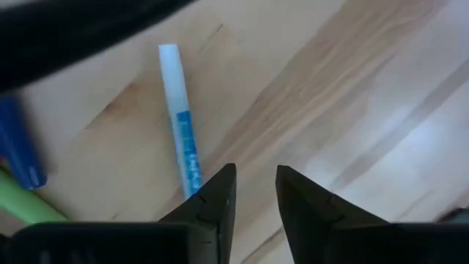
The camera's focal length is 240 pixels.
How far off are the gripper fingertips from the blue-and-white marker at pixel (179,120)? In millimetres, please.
48
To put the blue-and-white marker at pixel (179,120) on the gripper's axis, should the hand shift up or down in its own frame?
up
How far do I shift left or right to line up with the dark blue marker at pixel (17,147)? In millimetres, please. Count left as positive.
105
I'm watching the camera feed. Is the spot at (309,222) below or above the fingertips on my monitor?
below
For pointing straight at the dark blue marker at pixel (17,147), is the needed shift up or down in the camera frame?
up
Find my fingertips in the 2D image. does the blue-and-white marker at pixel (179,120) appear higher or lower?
higher
